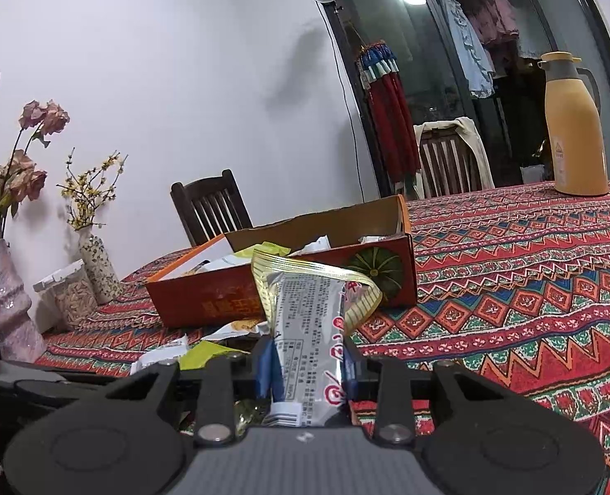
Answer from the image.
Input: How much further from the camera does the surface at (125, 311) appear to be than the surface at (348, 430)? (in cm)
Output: Roughly 46.8 cm.
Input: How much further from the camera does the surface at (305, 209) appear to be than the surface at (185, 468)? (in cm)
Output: Roughly 209.1 cm.
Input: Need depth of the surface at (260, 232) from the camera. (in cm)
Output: Roughly 54.7 cm.
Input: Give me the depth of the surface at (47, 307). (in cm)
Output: Roughly 51.4 cm.
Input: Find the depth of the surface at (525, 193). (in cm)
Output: Roughly 55.3 cm.
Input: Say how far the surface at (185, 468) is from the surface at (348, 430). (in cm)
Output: Roughly 3.3 cm.
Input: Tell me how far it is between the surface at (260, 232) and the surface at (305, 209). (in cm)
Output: Roughly 160.5 cm.
